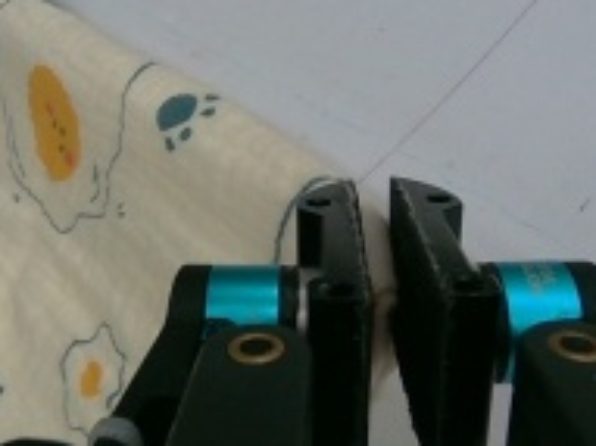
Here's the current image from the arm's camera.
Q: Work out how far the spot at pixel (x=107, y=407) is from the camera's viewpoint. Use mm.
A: About 181 mm
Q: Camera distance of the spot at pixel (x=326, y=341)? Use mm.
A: About 77 mm
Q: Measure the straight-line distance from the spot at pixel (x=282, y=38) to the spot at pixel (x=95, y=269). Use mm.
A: About 106 mm
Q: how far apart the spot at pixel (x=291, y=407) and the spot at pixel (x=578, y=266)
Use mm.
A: About 44 mm
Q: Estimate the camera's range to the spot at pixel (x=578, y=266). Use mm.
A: About 84 mm
